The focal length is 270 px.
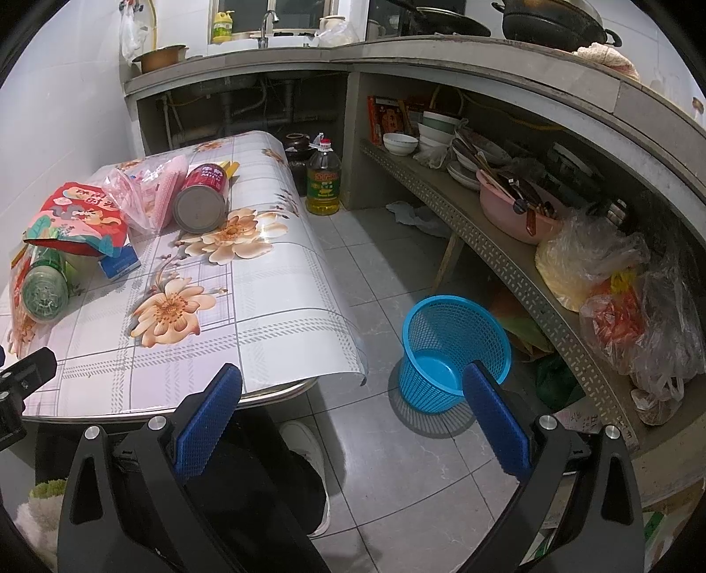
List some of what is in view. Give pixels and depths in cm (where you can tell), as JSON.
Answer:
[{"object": "oil bottle", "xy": [324, 183], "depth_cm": 111.5}, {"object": "pink basin", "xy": [516, 212], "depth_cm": 40.7}, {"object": "blue mesh bin", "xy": [455, 353]}]

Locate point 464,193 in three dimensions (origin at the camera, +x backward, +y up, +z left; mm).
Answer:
(-685, 277, -324)

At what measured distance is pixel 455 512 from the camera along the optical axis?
44.1 centimetres

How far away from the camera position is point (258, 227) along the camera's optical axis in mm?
298

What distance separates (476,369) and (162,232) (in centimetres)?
37.2

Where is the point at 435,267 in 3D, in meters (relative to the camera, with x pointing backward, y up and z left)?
(-1.016, 0.093, -0.333)

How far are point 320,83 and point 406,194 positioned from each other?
816 millimetres

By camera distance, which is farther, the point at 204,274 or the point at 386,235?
the point at 386,235

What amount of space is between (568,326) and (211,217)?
1.923ft

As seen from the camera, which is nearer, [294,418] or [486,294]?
[294,418]

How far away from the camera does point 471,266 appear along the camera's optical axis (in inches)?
40.42

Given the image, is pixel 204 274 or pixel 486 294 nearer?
pixel 204 274

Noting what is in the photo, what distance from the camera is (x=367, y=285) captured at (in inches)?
36.41

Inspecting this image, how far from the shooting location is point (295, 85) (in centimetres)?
112.2

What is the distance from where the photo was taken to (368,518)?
0.438m

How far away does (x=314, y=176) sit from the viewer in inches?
43.17

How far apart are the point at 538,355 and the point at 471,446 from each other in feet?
1.026

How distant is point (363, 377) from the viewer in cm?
20.8
